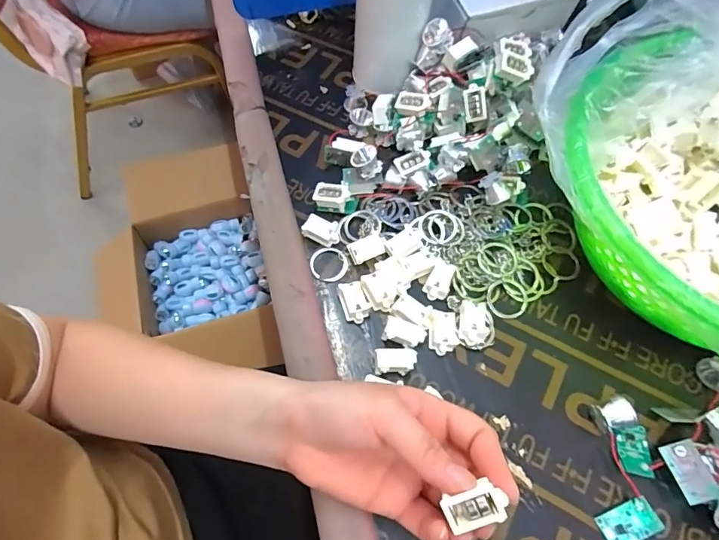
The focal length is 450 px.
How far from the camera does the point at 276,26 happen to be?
47.0cm

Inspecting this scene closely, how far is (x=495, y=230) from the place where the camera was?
0.37 meters

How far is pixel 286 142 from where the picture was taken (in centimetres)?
40.8

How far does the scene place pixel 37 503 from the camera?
272 mm

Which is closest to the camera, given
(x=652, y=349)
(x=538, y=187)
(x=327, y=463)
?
(x=327, y=463)

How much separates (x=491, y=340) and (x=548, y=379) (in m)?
0.04

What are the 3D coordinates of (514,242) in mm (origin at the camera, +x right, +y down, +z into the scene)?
(121, -22, 363)

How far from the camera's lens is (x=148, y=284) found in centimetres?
99.4

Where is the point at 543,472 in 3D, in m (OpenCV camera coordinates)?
(0.116, 0.129, 0.295)

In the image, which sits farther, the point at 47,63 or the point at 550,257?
the point at 47,63

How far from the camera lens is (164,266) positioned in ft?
3.27

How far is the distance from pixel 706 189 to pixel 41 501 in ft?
1.66

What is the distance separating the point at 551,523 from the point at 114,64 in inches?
42.22

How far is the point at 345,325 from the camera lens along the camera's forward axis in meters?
0.33

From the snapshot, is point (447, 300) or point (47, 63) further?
point (47, 63)

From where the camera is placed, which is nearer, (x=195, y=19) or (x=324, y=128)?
(x=324, y=128)

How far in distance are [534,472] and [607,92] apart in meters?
0.25

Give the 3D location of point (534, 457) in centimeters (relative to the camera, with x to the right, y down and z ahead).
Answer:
(11.2, 12.1, 29.9)

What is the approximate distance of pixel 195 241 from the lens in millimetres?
1036

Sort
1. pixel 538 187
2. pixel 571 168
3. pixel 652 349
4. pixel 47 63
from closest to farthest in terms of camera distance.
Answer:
pixel 571 168, pixel 652 349, pixel 538 187, pixel 47 63

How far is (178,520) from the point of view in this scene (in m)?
0.35

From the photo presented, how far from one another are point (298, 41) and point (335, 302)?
0.974 feet

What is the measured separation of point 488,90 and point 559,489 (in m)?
0.30
